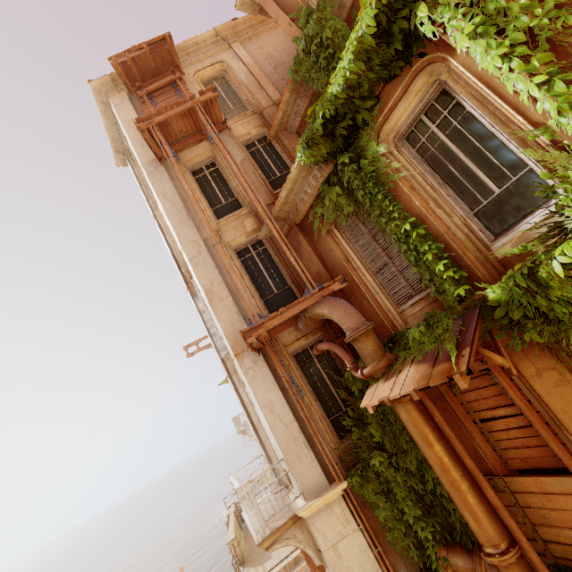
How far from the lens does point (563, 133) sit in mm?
3324

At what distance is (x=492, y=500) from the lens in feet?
15.7

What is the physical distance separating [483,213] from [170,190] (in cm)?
909

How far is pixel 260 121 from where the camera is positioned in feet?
35.8

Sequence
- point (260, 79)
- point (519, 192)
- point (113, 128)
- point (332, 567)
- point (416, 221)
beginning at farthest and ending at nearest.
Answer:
point (113, 128) → point (260, 79) → point (332, 567) → point (416, 221) → point (519, 192)

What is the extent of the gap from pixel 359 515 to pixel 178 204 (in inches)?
397

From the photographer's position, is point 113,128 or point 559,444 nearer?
point 559,444

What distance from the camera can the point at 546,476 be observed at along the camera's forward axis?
462 centimetres

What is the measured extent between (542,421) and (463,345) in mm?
2129

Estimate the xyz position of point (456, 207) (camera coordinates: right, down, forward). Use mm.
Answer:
(2963, -1361, 4977)

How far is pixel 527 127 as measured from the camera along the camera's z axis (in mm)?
3803

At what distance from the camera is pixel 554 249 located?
12.2ft

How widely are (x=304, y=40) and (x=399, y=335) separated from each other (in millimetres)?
8611

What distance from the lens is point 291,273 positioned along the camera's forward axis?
29.0ft

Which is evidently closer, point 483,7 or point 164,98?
point 483,7

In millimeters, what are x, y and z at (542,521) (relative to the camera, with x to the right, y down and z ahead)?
(4330, 3982, 4836)

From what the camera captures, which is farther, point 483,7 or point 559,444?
point 559,444

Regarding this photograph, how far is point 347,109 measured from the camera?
5359 mm

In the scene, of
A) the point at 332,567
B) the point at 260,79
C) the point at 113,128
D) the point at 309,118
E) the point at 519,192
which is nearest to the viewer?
the point at 519,192

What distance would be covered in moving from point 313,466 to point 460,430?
3.41 metres

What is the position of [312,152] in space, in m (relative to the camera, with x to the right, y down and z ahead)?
(0.56, -2.86, 6.12)

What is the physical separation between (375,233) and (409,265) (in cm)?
105

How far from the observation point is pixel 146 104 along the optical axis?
11328 mm
